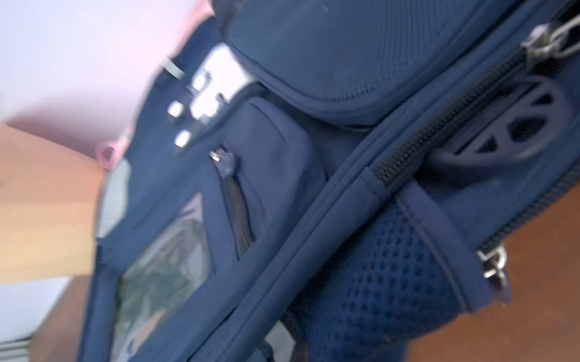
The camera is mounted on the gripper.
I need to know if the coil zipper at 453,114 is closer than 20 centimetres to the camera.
yes

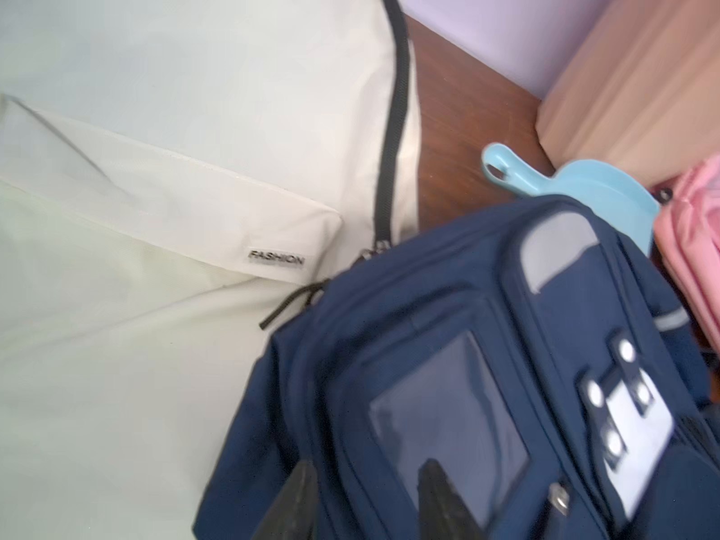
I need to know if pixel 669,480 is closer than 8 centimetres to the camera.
no

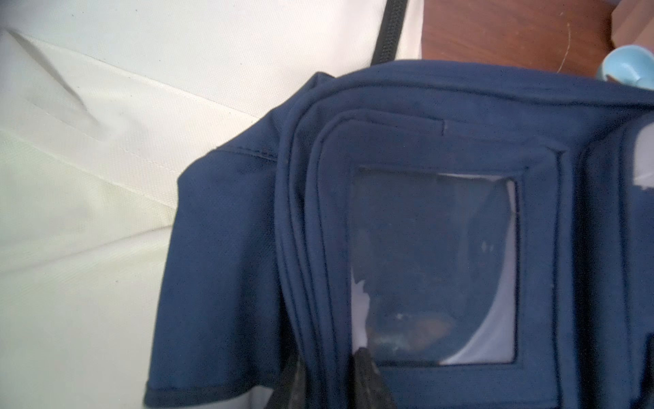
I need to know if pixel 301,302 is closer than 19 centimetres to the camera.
yes

